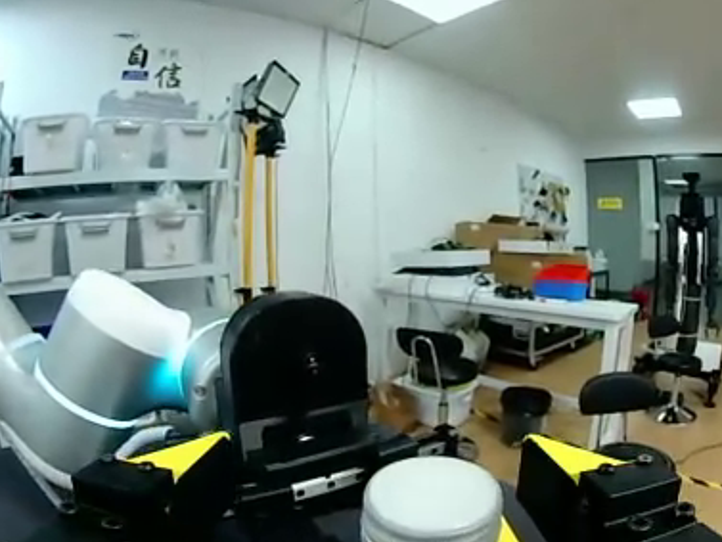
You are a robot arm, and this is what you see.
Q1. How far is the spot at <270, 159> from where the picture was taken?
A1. About 192.3 cm from the camera.

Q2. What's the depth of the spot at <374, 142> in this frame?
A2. About 273.2 cm.

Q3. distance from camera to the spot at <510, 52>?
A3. It's roughly 271.8 cm from the lens.

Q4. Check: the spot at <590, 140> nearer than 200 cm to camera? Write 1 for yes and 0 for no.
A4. 0

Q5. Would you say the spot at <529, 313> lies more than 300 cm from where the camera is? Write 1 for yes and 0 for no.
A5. 0

